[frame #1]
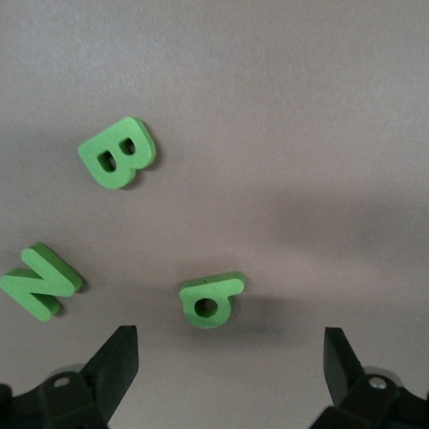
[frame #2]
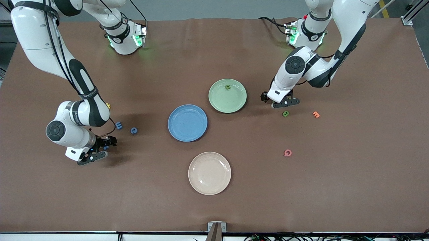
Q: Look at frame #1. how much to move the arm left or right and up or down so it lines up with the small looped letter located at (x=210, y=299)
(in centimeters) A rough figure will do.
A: 1 centimetre left / 2 centimetres up
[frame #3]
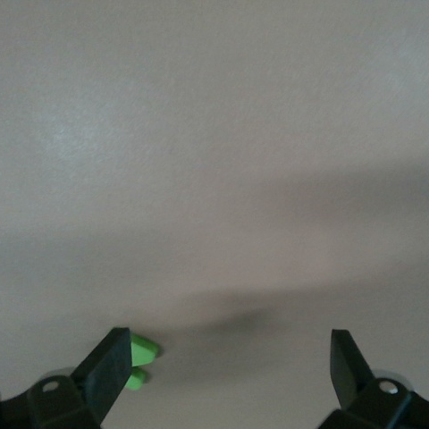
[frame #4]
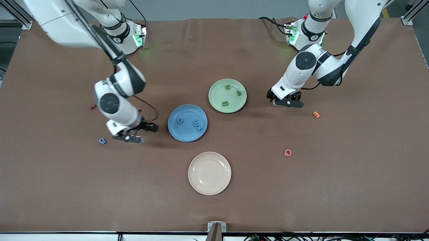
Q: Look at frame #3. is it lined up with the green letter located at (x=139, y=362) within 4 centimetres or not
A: no
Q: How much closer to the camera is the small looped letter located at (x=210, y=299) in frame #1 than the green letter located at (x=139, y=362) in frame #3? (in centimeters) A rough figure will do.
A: 3 centimetres
